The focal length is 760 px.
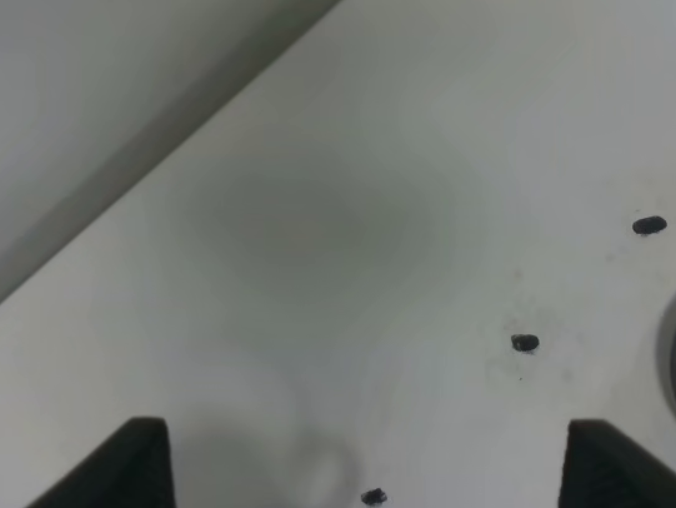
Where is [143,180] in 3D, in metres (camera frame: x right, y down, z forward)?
(-0.106, -0.040, 0.418)

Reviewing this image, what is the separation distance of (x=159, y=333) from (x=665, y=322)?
0.797ft

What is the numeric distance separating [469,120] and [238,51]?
168 mm

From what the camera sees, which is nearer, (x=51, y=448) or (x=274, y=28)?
(x=51, y=448)

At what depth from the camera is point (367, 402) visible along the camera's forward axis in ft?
1.169

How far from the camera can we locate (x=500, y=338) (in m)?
0.352

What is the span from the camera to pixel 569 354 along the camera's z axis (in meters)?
0.343

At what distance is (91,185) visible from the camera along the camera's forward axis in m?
0.471

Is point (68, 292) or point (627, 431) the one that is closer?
point (627, 431)

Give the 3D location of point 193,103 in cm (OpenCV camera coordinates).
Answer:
(-9.1, -9.5, 48.1)

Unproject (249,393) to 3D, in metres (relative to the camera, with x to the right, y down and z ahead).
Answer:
(-0.043, 0.068, 0.370)

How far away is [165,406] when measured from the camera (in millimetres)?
377

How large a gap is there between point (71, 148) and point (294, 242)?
0.145 meters

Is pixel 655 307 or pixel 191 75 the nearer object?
pixel 655 307

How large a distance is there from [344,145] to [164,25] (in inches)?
4.66

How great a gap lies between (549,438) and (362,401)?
85 mm

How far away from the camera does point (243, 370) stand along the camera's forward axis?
0.374 meters

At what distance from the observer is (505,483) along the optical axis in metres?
0.334

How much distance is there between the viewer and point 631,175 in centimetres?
36.1

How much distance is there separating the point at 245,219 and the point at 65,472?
15.3 cm

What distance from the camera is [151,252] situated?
1.323 ft
